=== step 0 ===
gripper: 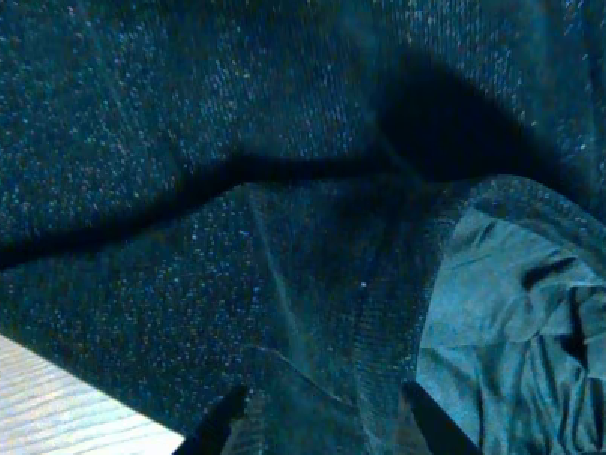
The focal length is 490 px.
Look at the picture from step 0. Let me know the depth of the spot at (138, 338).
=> ~0.269 m
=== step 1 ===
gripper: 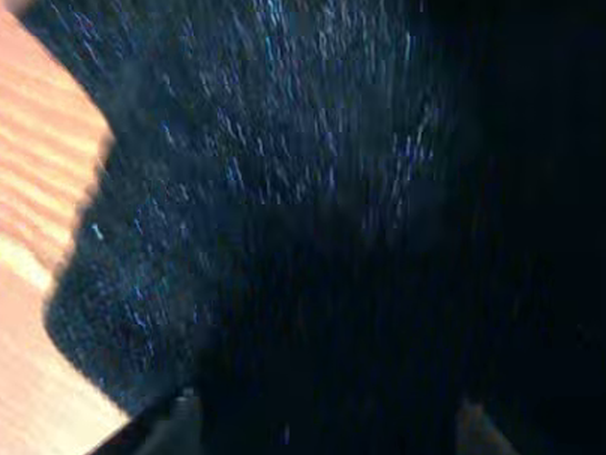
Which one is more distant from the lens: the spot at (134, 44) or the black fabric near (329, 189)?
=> the spot at (134, 44)
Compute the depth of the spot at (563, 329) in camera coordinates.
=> ~0.130 m
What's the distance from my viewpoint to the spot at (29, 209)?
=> ~0.179 m
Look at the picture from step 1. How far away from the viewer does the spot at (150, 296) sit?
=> ~0.162 m
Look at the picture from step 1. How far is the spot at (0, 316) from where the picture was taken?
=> ~0.175 m
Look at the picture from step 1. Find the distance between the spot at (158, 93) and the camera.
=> ~0.172 m
